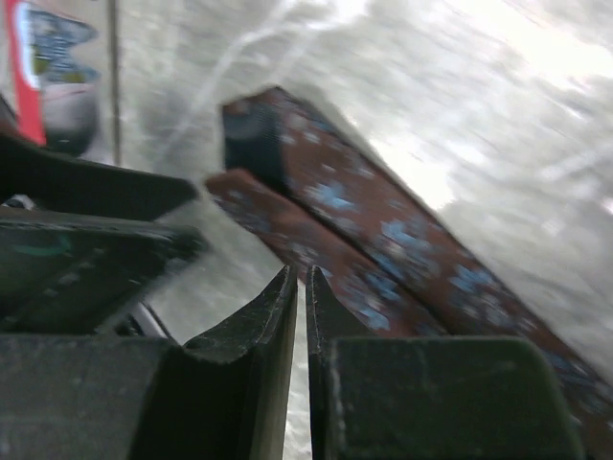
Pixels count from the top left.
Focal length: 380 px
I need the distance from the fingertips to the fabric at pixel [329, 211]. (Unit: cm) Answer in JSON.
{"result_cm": 3.5}
